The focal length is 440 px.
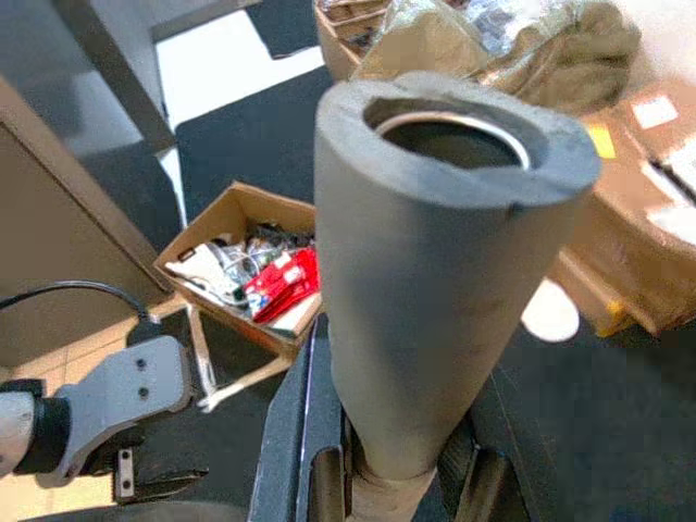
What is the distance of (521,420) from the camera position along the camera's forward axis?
0.231 feet

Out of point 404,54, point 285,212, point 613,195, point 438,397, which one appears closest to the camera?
point 438,397

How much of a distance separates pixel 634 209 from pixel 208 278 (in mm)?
884

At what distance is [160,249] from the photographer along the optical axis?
1130mm

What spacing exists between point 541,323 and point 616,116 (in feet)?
1.407

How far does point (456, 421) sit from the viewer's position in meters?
0.069

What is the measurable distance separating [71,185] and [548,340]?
1.034 metres

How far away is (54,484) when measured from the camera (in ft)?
1.007

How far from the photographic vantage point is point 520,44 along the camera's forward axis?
2.752ft

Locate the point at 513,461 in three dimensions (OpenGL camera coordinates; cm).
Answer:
(2.4, -3.0, -6.4)

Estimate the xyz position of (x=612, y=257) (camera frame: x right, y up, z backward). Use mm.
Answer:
(474, 0, -787)

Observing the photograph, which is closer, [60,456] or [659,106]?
[60,456]

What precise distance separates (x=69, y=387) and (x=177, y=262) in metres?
0.809

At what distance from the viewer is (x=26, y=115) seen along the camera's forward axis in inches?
31.53

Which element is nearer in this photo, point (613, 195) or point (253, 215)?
point (613, 195)

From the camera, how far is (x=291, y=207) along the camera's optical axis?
3.575 feet

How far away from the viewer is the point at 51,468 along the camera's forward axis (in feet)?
0.986

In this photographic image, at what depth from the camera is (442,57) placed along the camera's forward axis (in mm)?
915

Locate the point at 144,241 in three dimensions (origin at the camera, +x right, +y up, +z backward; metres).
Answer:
(-0.490, 0.037, -1.067)

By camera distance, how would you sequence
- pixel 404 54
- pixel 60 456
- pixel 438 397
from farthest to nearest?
1. pixel 404 54
2. pixel 60 456
3. pixel 438 397

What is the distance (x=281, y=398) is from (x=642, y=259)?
2.693ft

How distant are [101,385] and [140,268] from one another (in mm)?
915

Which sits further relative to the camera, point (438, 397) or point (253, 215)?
point (253, 215)
